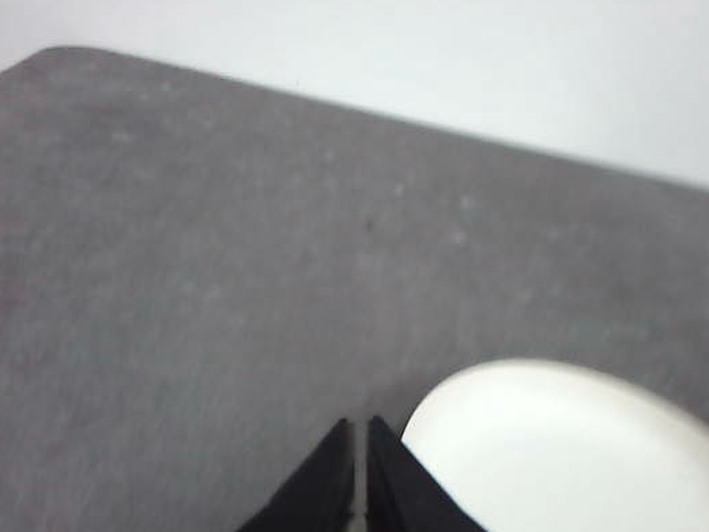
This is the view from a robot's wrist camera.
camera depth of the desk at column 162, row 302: 36 centimeters.
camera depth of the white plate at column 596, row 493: 31 centimeters.
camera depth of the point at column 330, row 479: 9 centimeters.
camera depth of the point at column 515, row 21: 68 centimeters.
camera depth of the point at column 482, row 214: 57 centimeters.
